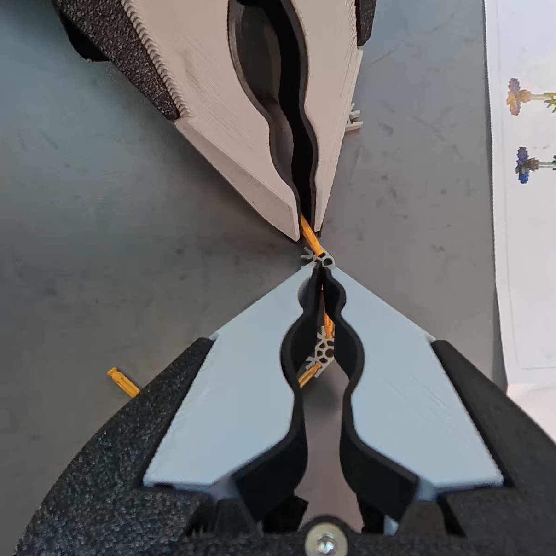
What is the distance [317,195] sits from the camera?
5.43 inches

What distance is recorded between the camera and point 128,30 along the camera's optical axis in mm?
95

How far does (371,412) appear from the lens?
0.07 metres

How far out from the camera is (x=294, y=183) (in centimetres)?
14.4

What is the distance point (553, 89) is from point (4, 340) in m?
0.26

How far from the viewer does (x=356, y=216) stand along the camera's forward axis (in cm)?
16.0

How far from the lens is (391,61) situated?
165 mm

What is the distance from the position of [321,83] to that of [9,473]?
18.2 centimetres

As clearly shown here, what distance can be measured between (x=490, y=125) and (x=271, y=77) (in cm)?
9.9

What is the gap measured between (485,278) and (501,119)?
0.07 meters

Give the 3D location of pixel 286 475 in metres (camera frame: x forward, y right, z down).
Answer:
(0.069, 0.003, 0.039)

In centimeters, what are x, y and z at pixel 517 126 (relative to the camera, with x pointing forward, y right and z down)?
(16.1, 11.1, -6.9)

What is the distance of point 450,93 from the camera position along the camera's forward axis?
0.16 m

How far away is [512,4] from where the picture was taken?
16.6cm
